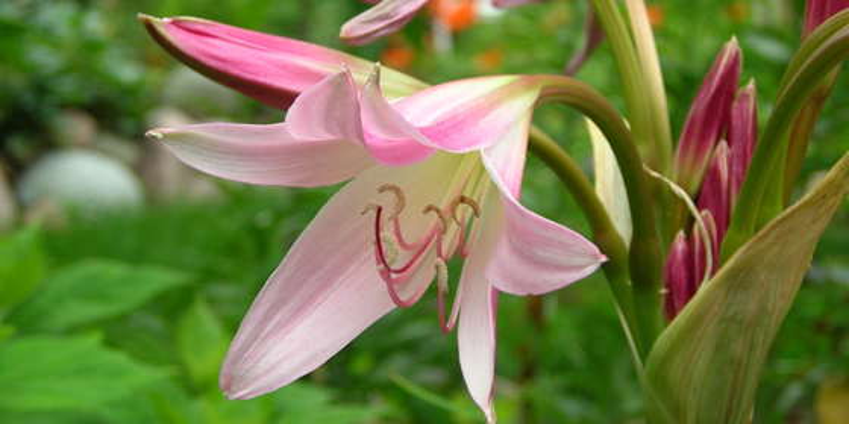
Q: What's the distance between the bud cluster seen at <710, 173> and the green stem seen at <635, 197>?
A: Roughly 3.1 cm.
Q: In three-dimensional space, how far apart are the pink lily flower seen at <263, 61> and the green leaf seen at <93, 294>?
A: It comes to 29.1 cm.
Q: Give the depth of the pink lily flower seen at <263, 61> relative to the camera.
A: 40.2 cm or so.
Q: Depth-wise, which is further back, the green leaf seen at <93, 294> or the bud cluster?
A: I think the green leaf.
Q: I need the length of the pink lily flower seen at <263, 61>.
A: Around 9.7 cm long.
